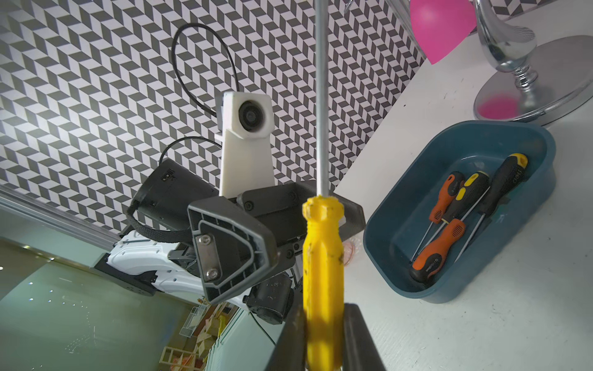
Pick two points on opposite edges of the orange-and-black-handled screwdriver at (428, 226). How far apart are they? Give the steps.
Real span: about 14.7 cm
Edges: (410, 259), (459, 172)
Apparent span = sqrt((459 - 410)^2 + (259 - 172)^2) = 100 px
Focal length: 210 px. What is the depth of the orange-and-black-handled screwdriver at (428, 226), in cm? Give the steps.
Depth = focal length * real span / apparent span = 210 * 14.7 / 100 = 30.9 cm
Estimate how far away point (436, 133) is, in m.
0.42
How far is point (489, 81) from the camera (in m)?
0.36
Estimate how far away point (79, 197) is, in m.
0.50
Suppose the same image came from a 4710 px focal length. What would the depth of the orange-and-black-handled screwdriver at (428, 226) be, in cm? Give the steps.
Depth = focal length * real span / apparent span = 4710 * 14.7 / 100 = 692.4 cm
